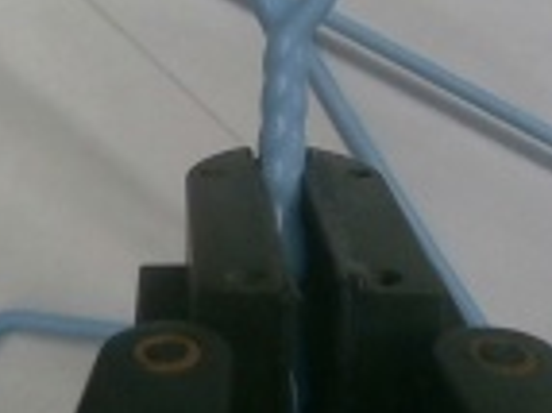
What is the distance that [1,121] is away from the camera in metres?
0.197

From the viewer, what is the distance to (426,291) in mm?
76

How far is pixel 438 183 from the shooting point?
20.8 centimetres

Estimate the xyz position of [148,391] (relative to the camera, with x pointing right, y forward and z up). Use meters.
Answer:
(-0.010, 0.064, -0.014)

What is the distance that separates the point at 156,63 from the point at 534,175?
9.7cm

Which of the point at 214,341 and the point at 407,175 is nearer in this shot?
the point at 214,341

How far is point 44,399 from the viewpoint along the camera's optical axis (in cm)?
18.7

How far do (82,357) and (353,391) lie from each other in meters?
0.125

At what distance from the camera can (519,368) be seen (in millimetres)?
72

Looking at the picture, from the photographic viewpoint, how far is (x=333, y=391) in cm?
7.9

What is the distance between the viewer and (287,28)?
0.098 m

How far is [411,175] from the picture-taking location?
8.17 inches

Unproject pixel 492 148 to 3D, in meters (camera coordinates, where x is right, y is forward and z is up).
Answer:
(0.052, 0.211, 0.014)

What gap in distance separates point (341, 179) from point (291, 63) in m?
0.015

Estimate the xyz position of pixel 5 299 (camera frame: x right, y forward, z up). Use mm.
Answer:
(-63, 190, -21)

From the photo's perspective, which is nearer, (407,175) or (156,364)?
(156,364)

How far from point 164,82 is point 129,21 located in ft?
0.060

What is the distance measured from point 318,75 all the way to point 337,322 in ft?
0.452

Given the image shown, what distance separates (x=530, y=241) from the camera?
208 millimetres
